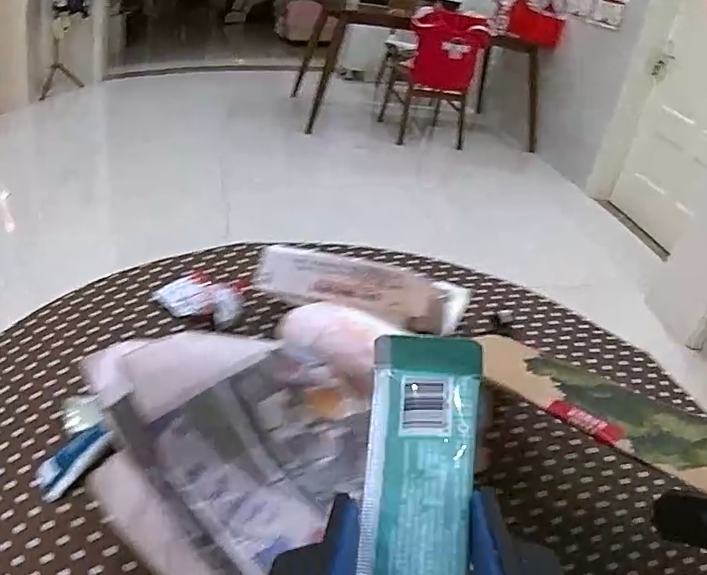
Comparing the small red-white wrapper at x=198, y=301 and the point at x=492, y=166, the smaller distance from the camera belongs to the small red-white wrapper at x=198, y=301.
As for the flat box at x=355, y=287 and the crumpled printed plastic bag at x=206, y=437, the farther away is the flat box.
The point at x=192, y=124 is farther from the camera than the point at x=676, y=566 by 2674 millimeters.
From the flat box at x=355, y=287 to the crumpled printed plastic bag at x=206, y=437 it is 121 millimeters.
Depth-wise, the point at x=300, y=360 exceeds the point at x=258, y=566 by 58 millimeters.
The point at x=16, y=405 has a depth from the camera of 255 millimeters.
The estimated depth of the point at x=222, y=4 from the camera is 4739 millimeters.
In the real scene, the small red-white wrapper at x=198, y=301 and the point at x=16, y=405 are separated by 139 millimeters, point to point.
